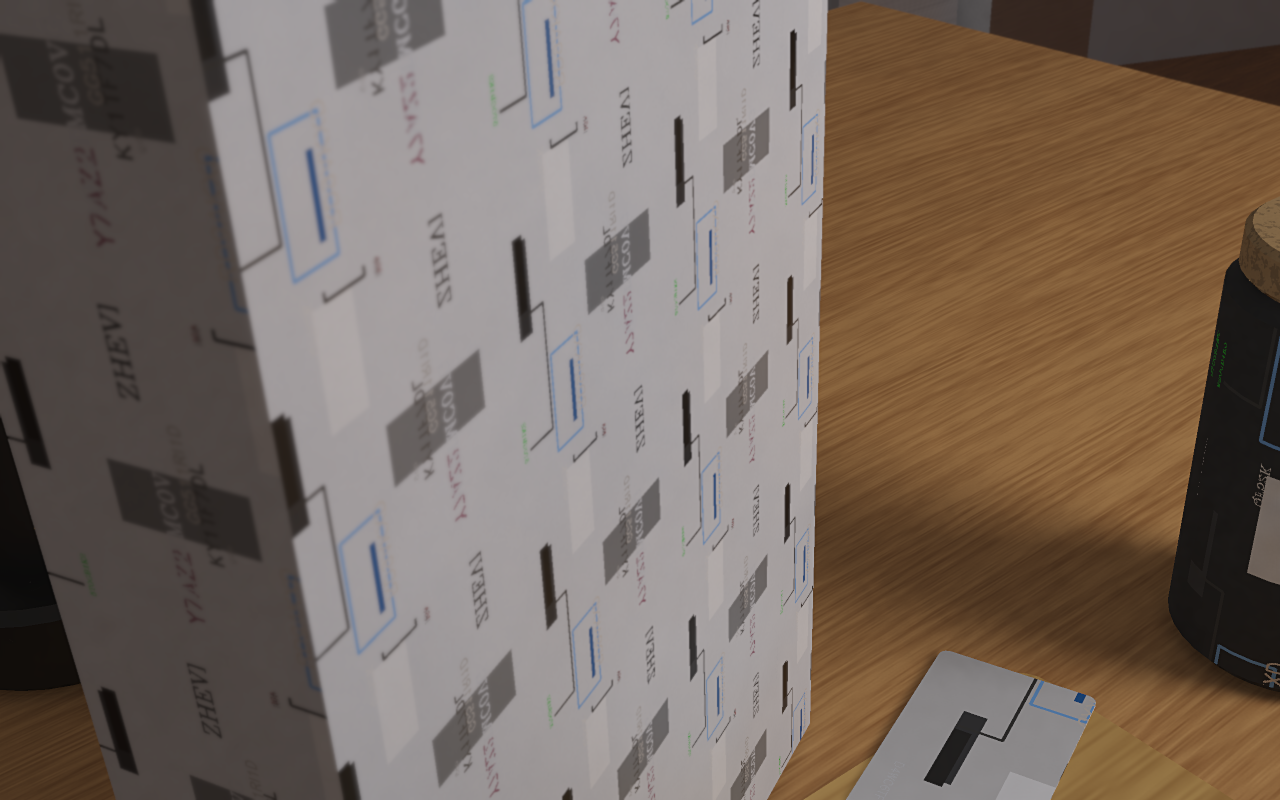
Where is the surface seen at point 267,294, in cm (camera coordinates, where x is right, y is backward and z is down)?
(-4.9, -19.2, -1.4)

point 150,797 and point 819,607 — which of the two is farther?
point 819,607

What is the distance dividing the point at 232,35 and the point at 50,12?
0.024 meters

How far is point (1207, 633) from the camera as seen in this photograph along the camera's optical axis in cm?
49.1

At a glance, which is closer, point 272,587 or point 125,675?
point 272,587

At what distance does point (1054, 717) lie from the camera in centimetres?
47.9

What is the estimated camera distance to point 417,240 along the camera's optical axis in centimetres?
22.1

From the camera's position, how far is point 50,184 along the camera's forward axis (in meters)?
0.195

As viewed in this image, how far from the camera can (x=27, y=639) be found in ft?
1.631

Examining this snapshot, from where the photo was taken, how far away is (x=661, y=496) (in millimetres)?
328

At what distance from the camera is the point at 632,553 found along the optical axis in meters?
0.319

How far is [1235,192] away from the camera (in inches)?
33.41

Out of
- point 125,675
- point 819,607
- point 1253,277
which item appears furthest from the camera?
point 819,607

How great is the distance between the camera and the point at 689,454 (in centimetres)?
33.8

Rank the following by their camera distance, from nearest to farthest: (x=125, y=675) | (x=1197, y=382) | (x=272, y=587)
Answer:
(x=272, y=587)
(x=125, y=675)
(x=1197, y=382)

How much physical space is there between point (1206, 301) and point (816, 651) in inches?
13.31

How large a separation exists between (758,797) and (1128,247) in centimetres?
46.0

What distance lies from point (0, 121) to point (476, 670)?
0.406ft

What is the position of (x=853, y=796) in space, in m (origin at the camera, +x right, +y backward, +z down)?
(0.065, -0.452, 0.122)

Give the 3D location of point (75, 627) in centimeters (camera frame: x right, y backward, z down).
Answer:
(-9.4, -24.5, 3.8)

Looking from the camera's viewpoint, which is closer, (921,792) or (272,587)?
(272,587)

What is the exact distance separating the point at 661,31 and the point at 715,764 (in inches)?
8.14

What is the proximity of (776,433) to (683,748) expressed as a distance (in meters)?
0.085
